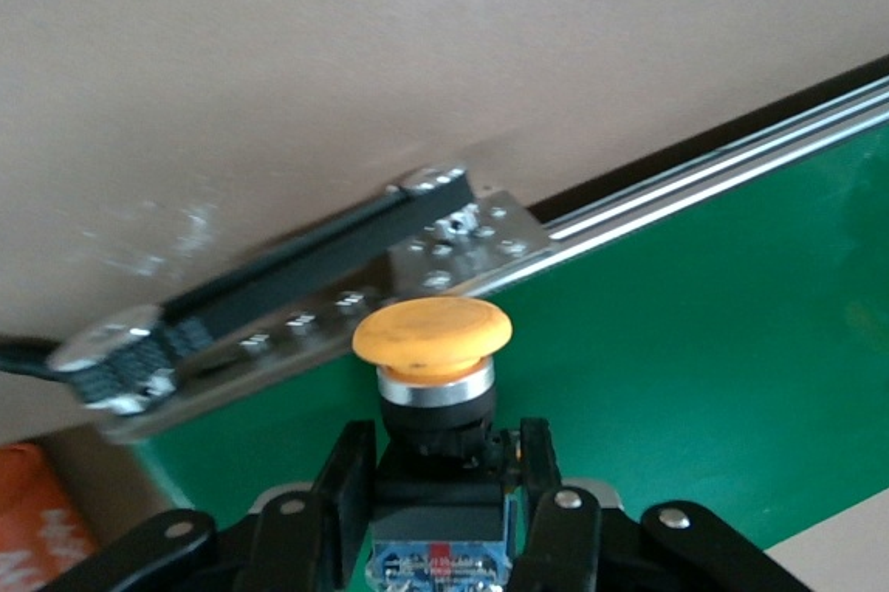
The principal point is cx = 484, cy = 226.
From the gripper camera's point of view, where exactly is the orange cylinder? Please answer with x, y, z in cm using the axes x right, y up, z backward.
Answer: (-15.5, -10.7, -20.6)
